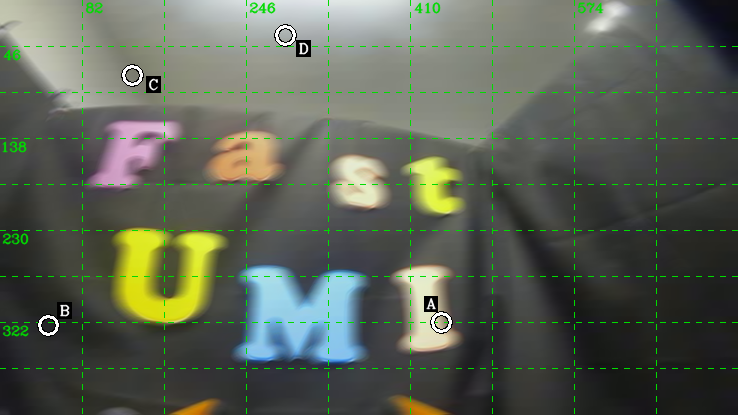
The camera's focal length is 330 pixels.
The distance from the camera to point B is 600mm.
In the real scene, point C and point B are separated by 2514mm, point to point.
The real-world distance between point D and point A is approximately 2289mm.
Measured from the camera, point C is 2122mm away.
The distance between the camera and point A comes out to 986mm.
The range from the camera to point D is 2084mm.
